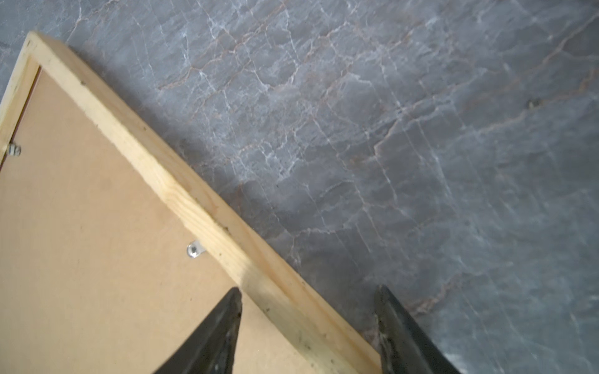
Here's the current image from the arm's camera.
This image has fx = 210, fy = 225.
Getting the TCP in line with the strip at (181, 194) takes six centimetres left and three centimetres up.
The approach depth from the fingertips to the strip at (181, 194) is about three centimetres.
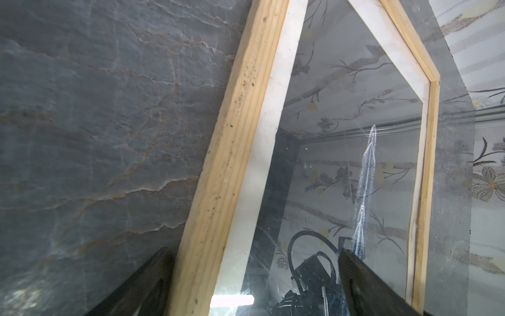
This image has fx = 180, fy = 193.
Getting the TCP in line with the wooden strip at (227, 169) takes two centimetres left and four centimetres up.
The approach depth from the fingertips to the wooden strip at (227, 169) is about two centimetres.
